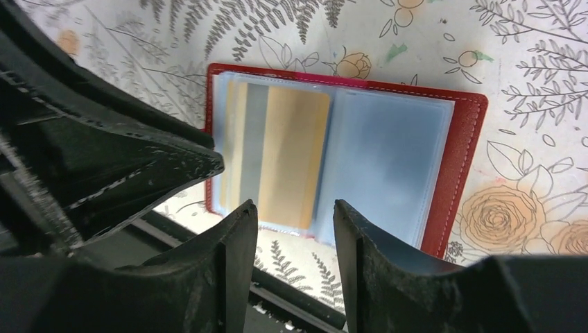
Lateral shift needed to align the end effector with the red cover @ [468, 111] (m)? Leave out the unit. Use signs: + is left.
-0.09
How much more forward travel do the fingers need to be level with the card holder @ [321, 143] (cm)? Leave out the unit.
4
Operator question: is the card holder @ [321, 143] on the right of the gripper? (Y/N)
Y.
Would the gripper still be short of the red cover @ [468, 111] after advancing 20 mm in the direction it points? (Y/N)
Y.
